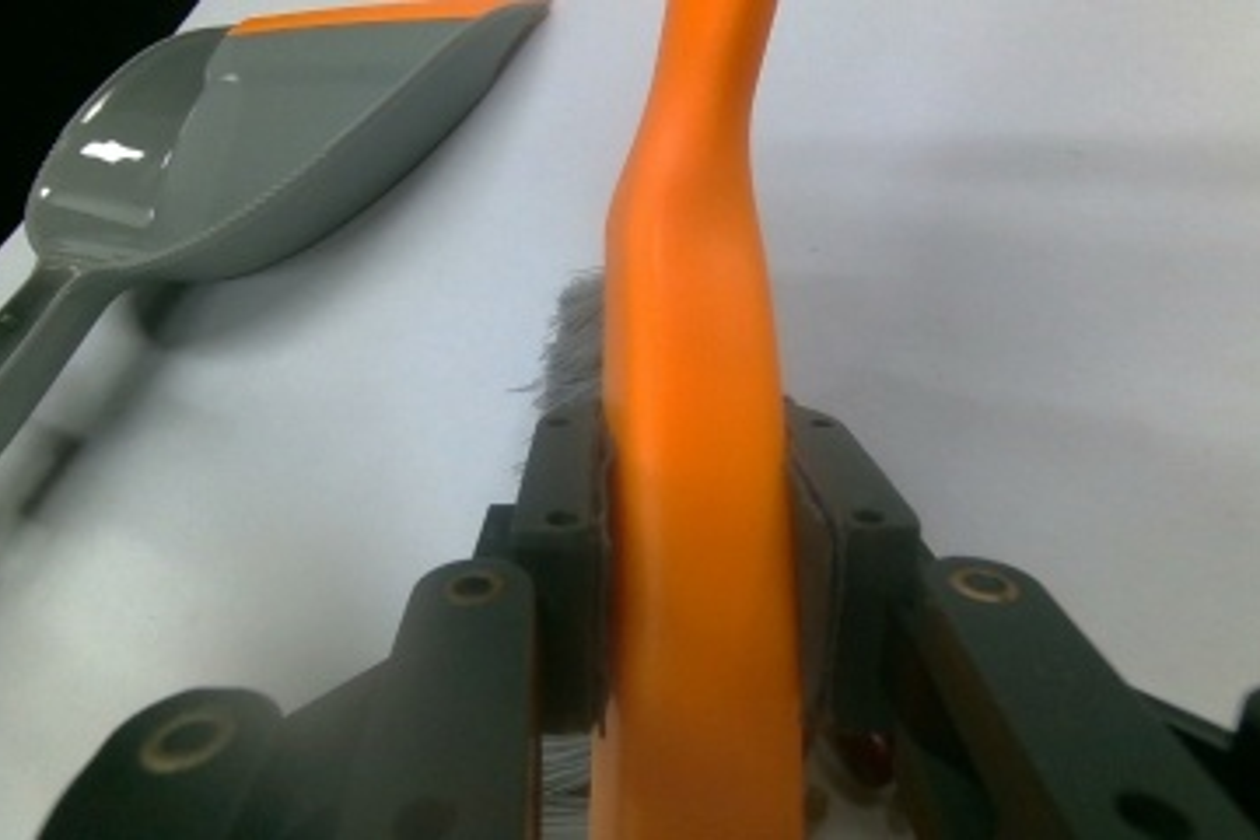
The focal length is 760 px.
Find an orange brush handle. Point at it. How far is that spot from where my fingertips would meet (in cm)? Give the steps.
Where the fingertips would meet: at (678, 463), depth ≈ 11.2 cm
Orange brush handle: at (698, 754), depth ≈ 7.3 cm
Ahead = object depth - fingertip depth = 7.3 - 11.2 = -3.9 cm
Right of the fingertips ≈ -0.1 cm
Down from the fingertips ≈ 2.6 cm
Distance = √(ahead² + right² + down²) = √((-3.9)² + (-0.1)² + 2.6²) = 4.7 cm
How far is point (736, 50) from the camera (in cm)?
8.7
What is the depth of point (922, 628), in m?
0.07
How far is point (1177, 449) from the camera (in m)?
0.12
